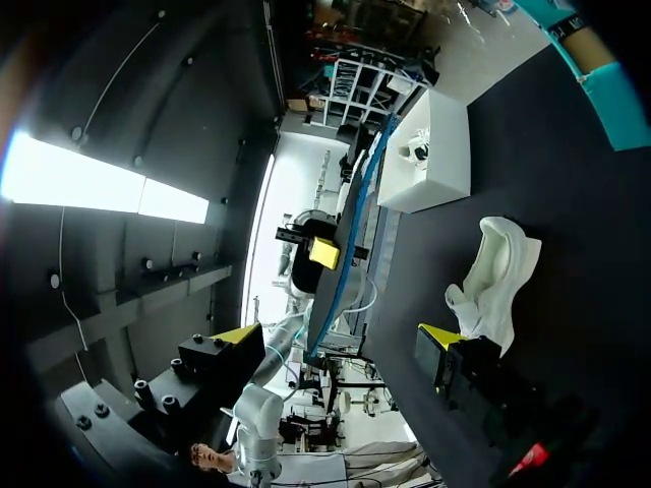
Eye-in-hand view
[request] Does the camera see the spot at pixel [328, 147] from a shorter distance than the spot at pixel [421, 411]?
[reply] No.
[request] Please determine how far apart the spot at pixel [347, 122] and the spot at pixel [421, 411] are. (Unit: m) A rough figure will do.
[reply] 5.2 metres.
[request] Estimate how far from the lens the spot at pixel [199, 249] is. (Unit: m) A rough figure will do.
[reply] 3.6 metres.
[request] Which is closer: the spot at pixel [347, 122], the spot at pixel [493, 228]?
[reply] The spot at pixel [493, 228].
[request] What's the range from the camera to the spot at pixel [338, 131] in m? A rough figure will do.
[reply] 4.1 metres.
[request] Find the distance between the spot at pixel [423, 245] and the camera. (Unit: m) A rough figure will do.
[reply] 0.7 metres.
